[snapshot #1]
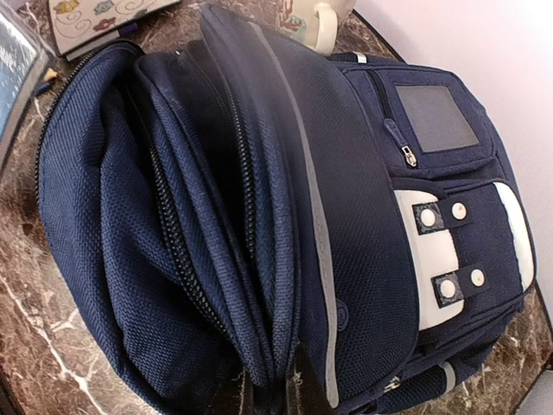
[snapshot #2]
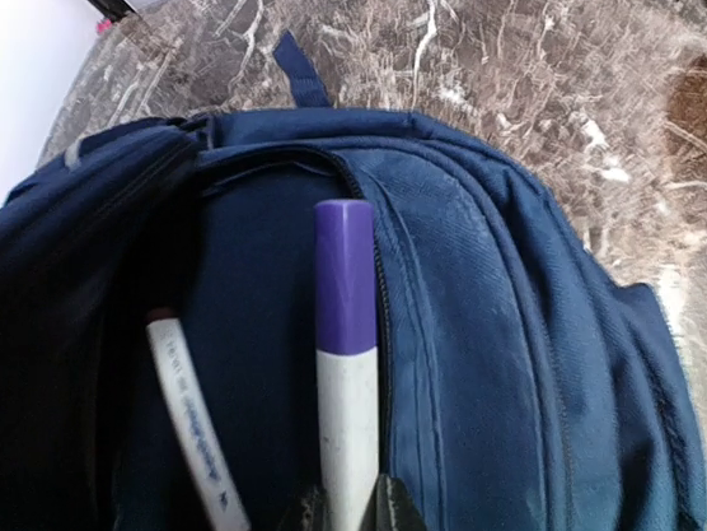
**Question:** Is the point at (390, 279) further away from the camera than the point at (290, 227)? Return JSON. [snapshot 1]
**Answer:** {"answer": true}

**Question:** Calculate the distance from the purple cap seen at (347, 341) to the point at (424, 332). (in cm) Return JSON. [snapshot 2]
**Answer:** {"answer_cm": 4.6}

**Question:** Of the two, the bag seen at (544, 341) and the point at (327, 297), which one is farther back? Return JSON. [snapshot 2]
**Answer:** {"answer": "bag seen at (544, 341)"}

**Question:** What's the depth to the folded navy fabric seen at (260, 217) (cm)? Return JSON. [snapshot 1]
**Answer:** {"answer_cm": 8.7}

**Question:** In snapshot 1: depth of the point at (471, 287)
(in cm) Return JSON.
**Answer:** {"answer_cm": 17.8}

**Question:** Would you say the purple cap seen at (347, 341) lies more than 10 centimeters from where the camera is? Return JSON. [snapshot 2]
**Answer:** {"answer": false}

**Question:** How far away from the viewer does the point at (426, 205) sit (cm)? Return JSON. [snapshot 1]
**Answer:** {"answer_cm": 18.0}

